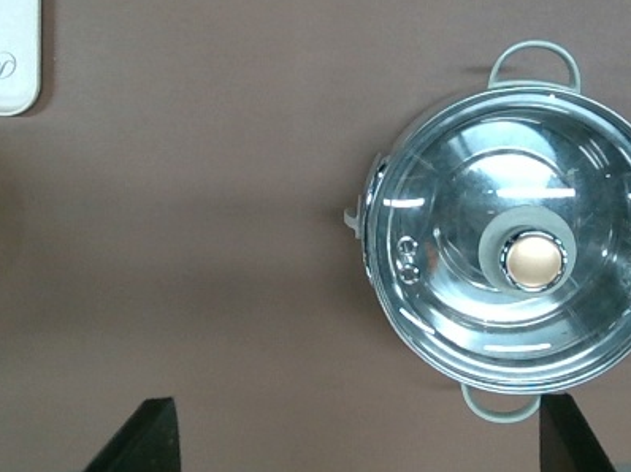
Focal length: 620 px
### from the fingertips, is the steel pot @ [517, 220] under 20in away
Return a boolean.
True

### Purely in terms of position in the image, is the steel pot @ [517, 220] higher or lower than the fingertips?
Higher

